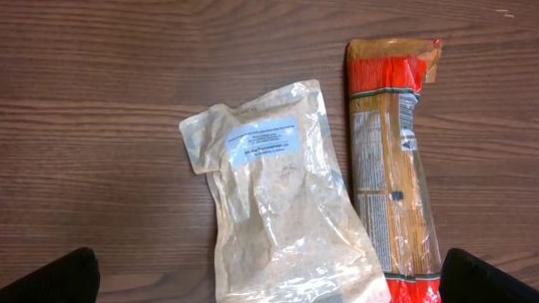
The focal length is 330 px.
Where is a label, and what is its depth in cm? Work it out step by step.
Location: (265, 138)
Opposite edges: (258, 122), (266, 155)
Size in the image = √((266 − 258)² + (155 − 122)²) = 34 px
Actual size ≈ 3.2 cm
Depth = focal length × actual size / size in the image = 330 × 3.2 / 34 = 31.1 cm
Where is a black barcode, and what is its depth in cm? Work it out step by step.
Location: (406, 98)
Opposite edges: (407, 93), (407, 129)
Size in the image = 129 − 93 = 36 px
Actual size ≈ 3.5 cm
Depth = focal length × actual size / size in the image = 330 × 3.5 / 36 = 32.1 cm
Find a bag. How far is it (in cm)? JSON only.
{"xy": [299, 274], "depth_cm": 29.7}
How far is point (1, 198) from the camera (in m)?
0.288
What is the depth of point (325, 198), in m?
0.322
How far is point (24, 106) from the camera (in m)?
0.300
